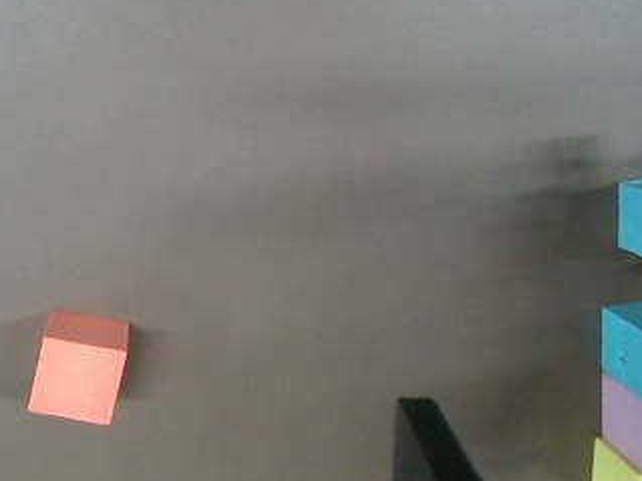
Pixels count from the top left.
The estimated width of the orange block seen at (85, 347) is 5.9 cm.
